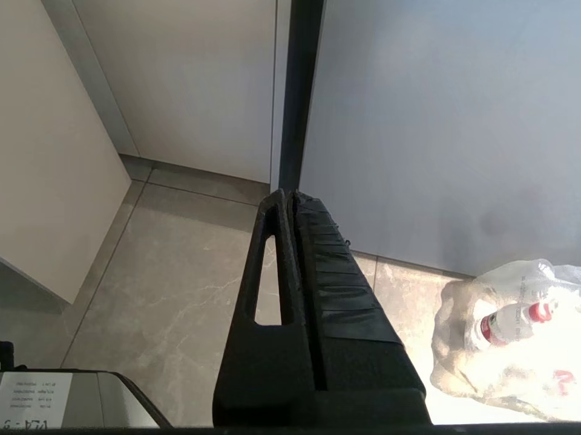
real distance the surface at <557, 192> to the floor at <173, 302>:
725 millimetres
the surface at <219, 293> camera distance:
865 millimetres
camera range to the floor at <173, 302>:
844 millimetres
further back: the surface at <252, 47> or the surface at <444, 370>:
The surface at <444, 370>
